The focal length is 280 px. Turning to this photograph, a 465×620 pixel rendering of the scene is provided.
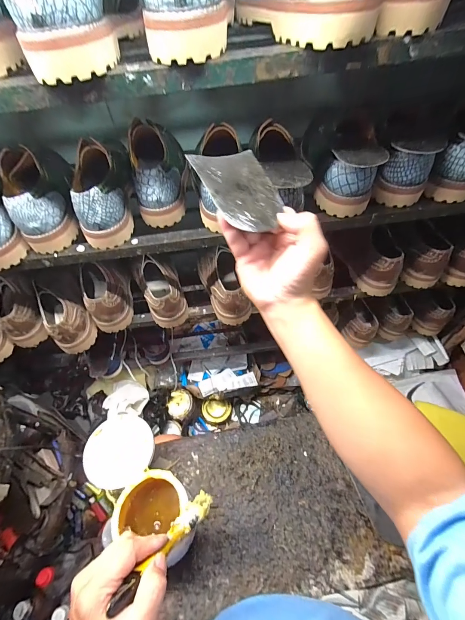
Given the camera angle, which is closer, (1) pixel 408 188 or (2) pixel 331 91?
(1) pixel 408 188

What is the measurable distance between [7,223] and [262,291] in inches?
17.30

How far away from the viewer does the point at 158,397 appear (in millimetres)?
960

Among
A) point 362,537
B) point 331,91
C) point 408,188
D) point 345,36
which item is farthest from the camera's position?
point 331,91

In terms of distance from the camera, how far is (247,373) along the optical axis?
0.960 metres

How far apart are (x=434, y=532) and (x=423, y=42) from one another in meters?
0.474

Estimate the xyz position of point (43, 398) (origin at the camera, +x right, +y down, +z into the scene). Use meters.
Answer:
(-0.606, 0.283, 0.894)

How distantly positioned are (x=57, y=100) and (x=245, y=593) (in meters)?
0.656

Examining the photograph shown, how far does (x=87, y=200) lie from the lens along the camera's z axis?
1.371ft

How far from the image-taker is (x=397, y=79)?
2.003ft

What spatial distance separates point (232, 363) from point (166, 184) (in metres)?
0.659

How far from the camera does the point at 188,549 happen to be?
16.41 inches

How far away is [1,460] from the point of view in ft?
1.647

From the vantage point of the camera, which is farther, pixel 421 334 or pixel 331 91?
pixel 421 334

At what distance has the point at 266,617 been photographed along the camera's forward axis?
31.5 cm

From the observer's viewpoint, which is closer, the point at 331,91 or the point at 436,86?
the point at 436,86

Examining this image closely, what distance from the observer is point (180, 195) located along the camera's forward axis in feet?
1.644

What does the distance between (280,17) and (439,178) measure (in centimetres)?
35.0

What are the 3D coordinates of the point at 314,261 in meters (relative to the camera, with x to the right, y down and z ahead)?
(0.084, -0.050, 0.284)

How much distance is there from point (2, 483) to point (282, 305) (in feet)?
1.937

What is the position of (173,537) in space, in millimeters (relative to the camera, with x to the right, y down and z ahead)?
(-67, 258, 316)

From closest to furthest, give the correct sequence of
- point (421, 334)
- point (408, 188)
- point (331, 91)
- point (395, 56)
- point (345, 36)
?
1. point (345, 36)
2. point (395, 56)
3. point (408, 188)
4. point (331, 91)
5. point (421, 334)

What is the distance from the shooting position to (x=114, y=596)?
249mm
